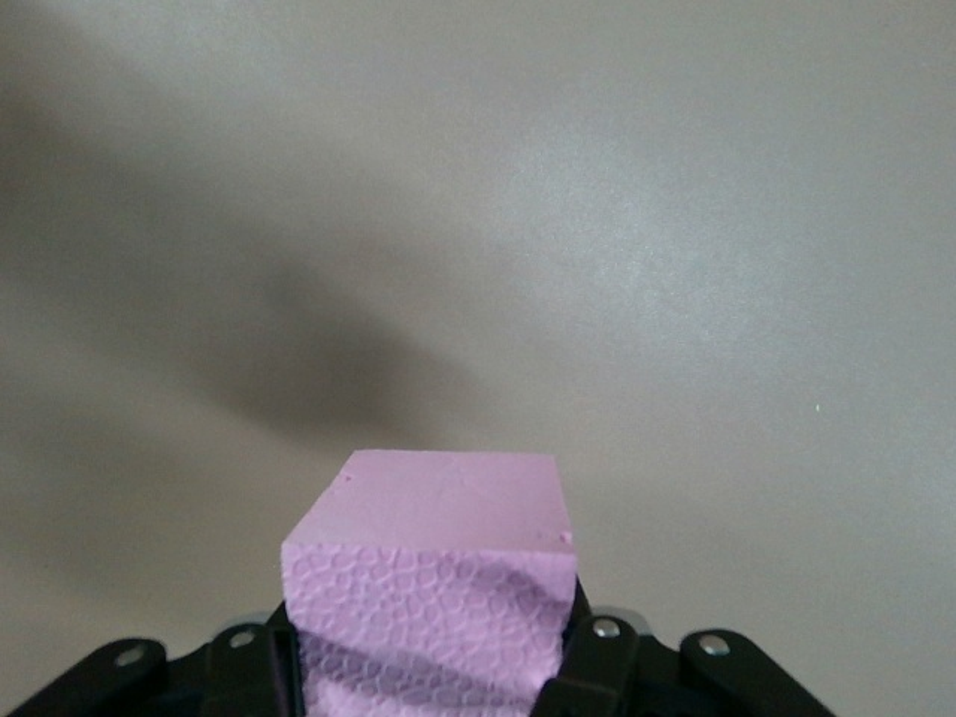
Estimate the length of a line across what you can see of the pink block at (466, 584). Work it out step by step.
Real span ~ 5.9 cm
Edge pixels: (284, 584), (574, 584)
Span in pixels = 574 - 284 = 290 px
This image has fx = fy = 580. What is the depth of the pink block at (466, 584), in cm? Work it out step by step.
Depth = focal length * real span / span in pixels = 580 * 5.9 / 290 = 11.8 cm
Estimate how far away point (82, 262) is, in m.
0.30
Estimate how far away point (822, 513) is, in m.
0.33
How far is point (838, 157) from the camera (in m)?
0.28
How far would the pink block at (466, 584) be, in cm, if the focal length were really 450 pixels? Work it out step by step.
Depth = focal length * real span / span in pixels = 450 * 5.9 / 290 = 9.2 cm
